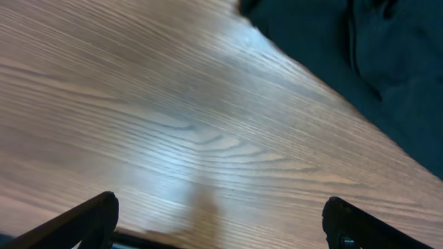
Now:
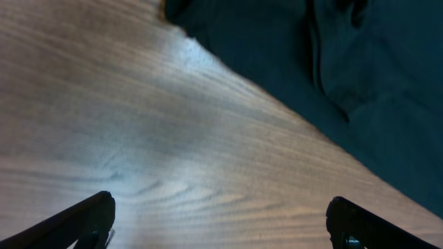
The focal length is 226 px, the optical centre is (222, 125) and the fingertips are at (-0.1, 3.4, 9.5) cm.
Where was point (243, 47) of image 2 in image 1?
[293, 35]
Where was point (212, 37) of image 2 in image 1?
[271, 27]
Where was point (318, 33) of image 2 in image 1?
[354, 24]
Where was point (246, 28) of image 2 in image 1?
[297, 21]
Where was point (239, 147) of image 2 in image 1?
[283, 115]
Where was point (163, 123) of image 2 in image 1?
[228, 90]
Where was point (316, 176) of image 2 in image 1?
[349, 149]
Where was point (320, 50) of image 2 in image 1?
[356, 38]
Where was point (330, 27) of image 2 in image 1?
[365, 18]
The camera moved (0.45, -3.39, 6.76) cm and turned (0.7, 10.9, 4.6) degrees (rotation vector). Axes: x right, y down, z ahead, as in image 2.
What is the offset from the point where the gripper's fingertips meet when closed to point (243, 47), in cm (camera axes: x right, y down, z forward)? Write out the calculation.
In image 1: (293, 35)
Lens distortion: small
Without the rotation = (293, 35) rotated by (-0.7, -10.9, -4.6) degrees = (241, 38)
Shift in y = 38 − 47 = -9 px, too small to triangulate
Estimated depth ≈ 18.4 cm
Right of the camera = (x − centre x) × depth ÷ focal length = (243 − 222) × 18.4 ÷ 226 = 1.7 cm
Down from the camera = (y − centre y) × depth ÷ focal length = (47 − 125) × 18.4 ÷ 226 = -6.4 cm
Offset = (right, down, depth) − fingertips = (1.7, -6.4, 18.4) − (-0.1, 3.4, 9.5) = (1.8, -9.8, 8.9) cm
Between the fingers? no
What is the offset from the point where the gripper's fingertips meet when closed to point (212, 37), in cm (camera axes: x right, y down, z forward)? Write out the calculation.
In image 1: (271, 27)
Lens distortion: small
Without the rotation = (271, 27) rotated by (-0.7, -10.9, -4.6) degrees = (220, 30)
Shift in x = 220 − 212 = 8 px, too small to triangulate
Estimated depth ≈ 17.6 cm
Right of the camera = (x − centre x) × depth ÷ focal length = (212 − 222) × 17.6 ÷ 226 = -0.8 cm
Down from the camera = (y − centre y) × depth ÷ focal length = (37 − 125) × 17.6 ÷ 226 = -6.9 cm
Offset = (right, down, depth) − fingertips = (-0.8, -6.9, 17.6) − (-0.1, 3.4, 9.5) = (-0.7, -10.3, 8.1) cm
Between the fingers? no
